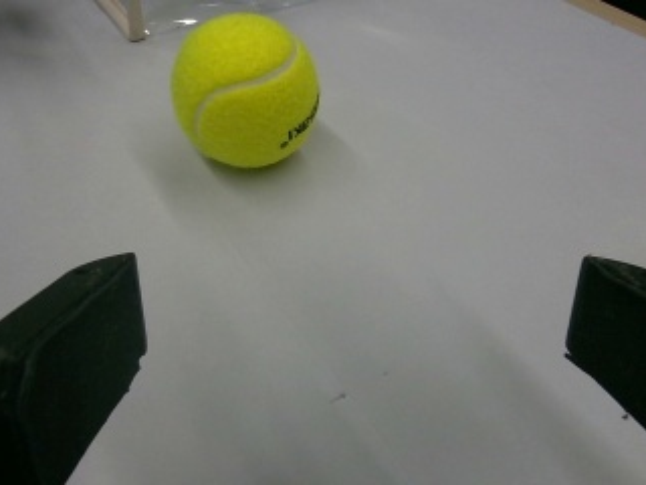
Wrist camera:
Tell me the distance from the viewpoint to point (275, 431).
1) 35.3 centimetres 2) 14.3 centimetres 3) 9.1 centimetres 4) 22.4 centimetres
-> 2
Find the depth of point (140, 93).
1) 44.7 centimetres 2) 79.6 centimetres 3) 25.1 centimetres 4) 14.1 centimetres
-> 3
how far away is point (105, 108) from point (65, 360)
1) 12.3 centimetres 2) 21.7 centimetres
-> 2
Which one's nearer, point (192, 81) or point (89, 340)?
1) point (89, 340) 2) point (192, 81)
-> 1
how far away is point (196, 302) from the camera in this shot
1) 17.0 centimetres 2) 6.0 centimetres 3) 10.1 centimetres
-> 1
